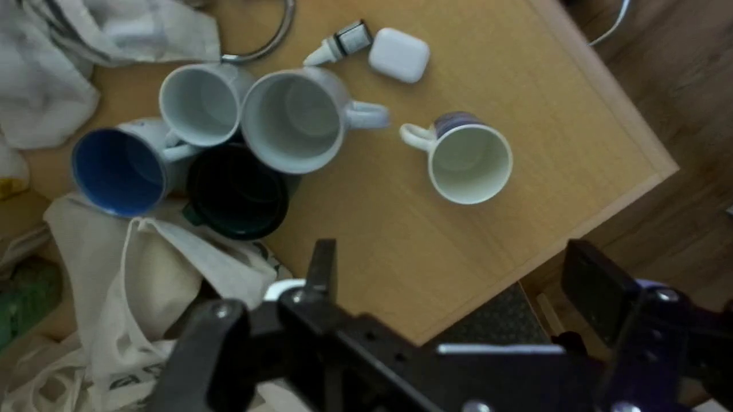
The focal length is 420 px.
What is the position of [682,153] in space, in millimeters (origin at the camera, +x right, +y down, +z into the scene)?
(902, -156, 1215)

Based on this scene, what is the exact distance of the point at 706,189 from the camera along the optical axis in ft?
4.10

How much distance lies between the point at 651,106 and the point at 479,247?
97.7 cm

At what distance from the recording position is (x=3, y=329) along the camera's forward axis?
48.2cm

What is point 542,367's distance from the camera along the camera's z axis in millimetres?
91

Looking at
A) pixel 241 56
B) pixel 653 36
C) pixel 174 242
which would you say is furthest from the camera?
pixel 653 36

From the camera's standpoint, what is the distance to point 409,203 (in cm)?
51.1

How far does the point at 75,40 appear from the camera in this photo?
421mm

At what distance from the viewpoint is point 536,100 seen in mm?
453

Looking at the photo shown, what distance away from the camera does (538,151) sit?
47.4 cm

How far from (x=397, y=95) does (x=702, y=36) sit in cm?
111.1

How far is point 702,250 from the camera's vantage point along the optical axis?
1.32 metres

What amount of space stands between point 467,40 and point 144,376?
1.582 ft

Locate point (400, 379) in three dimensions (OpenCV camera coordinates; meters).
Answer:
(0.006, 0.032, 0.078)

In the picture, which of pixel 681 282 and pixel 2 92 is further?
pixel 681 282

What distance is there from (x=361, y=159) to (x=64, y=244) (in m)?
0.35

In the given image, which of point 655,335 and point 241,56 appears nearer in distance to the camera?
point 655,335

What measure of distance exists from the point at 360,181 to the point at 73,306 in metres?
0.44

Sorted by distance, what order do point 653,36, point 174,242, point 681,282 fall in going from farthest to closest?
point 681,282
point 653,36
point 174,242

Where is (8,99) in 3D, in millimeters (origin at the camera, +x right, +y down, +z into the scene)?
(-384, -115, 448)

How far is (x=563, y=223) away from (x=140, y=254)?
1.553 feet

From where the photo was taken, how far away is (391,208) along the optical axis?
20.25 inches

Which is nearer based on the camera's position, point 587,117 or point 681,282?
point 587,117
